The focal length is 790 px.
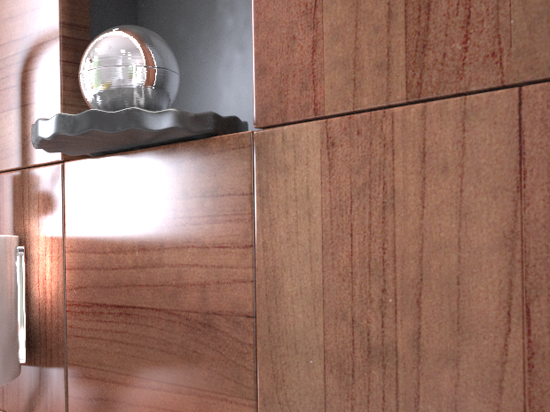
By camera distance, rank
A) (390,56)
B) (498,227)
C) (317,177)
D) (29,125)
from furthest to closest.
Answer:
(29,125)
(317,177)
(390,56)
(498,227)

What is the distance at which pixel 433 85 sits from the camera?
22.3 inches

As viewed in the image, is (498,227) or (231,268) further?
(231,268)

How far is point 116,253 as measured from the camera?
2.72ft

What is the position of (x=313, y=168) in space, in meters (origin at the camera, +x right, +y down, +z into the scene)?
(0.03, -0.03, 0.64)

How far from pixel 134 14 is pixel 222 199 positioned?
0.39m

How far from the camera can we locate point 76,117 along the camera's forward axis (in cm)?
71

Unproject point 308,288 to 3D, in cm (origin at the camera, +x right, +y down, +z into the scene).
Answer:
(3, 7, 64)

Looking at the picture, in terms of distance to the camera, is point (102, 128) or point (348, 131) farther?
point (102, 128)

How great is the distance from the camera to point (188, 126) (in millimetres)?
714

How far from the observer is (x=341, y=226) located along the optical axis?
2.03ft

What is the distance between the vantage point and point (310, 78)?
2.11 ft

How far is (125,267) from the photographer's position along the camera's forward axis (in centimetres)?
82

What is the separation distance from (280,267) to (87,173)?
0.31m

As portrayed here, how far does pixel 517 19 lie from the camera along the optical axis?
524 millimetres

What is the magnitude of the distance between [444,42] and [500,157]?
0.09 m

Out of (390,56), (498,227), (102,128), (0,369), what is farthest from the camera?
(0,369)

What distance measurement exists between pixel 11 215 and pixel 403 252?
60 centimetres

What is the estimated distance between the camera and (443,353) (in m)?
0.55

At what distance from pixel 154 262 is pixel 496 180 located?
0.37 metres

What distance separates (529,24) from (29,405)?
74cm

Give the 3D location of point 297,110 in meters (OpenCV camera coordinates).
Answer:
(0.02, -0.08, 0.65)

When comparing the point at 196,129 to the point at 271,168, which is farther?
the point at 196,129
